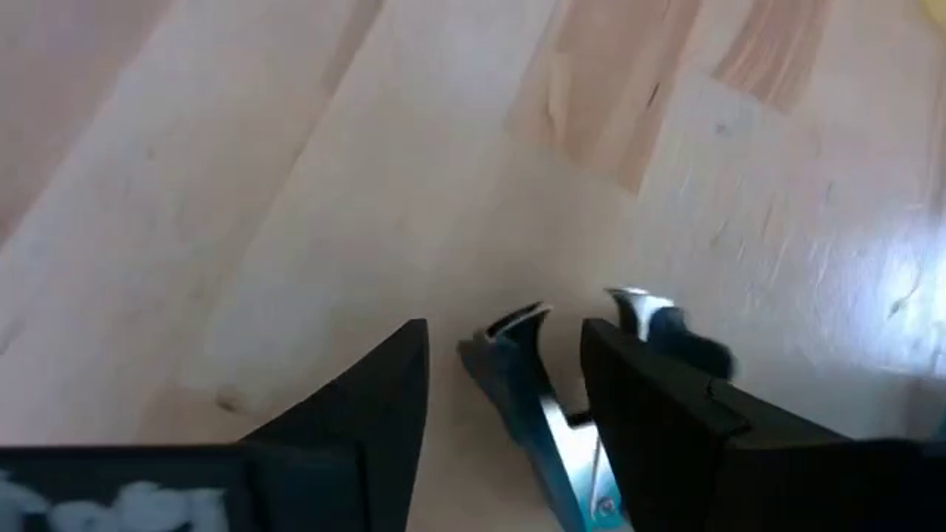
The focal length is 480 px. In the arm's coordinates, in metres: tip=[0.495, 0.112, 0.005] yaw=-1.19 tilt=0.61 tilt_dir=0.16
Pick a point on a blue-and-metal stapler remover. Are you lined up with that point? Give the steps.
Blue-and-metal stapler remover: pixel (553, 421)
Spot straight below the gripper: (516, 345)
Error right in the picture ≈ 0.007 m
Error up in the picture ≈ -0.017 m
Picture right, in the arm's axes = (cos(yaw), sin(yaw)) = (cos(-1.19), sin(-1.19)) = (0.372, -0.928)
Picture up, in the arm's axes = (-sin(yaw), cos(yaw)) = (0.928, 0.372)
Move = error right * picture right + error up * picture up = 0.007 * (0.372, -0.928) + (-0.017) * (0.928, 0.372) = (-0.013, -0.013) m
Target = tip + move = (0.495, 0.112) + (-0.013, -0.013) = (0.482, 0.099) m
Length of the move = sqrt((-0.013)^2 + (-0.013)^2) = 0.018 m
Lined up (within 0.02 m)? 0.018 < 0.02, so yes
